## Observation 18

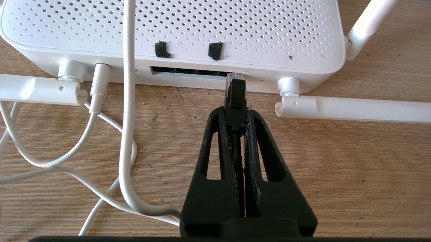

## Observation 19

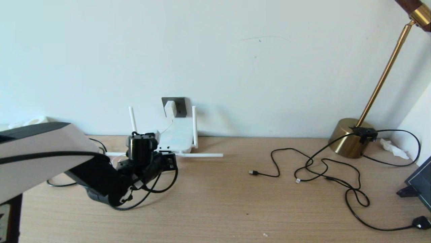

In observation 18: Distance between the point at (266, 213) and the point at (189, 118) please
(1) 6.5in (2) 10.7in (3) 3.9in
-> 3
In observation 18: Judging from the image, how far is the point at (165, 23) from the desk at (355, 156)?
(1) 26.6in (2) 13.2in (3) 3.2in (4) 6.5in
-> 4
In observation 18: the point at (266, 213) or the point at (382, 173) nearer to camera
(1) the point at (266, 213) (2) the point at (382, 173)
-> 1
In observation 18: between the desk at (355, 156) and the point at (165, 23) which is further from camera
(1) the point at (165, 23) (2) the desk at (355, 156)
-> 2
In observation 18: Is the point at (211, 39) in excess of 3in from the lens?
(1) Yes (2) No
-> 1
